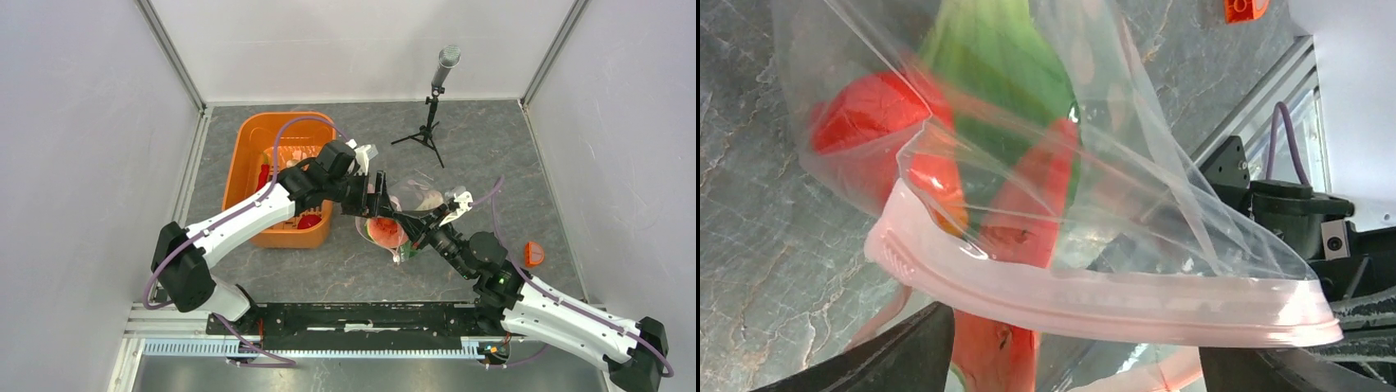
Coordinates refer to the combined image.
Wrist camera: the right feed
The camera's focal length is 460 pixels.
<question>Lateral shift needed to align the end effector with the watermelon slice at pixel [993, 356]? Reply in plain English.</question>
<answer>0.026 meters left.</answer>
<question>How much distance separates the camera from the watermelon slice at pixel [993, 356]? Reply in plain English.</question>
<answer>0.147 meters, roughly.</answer>
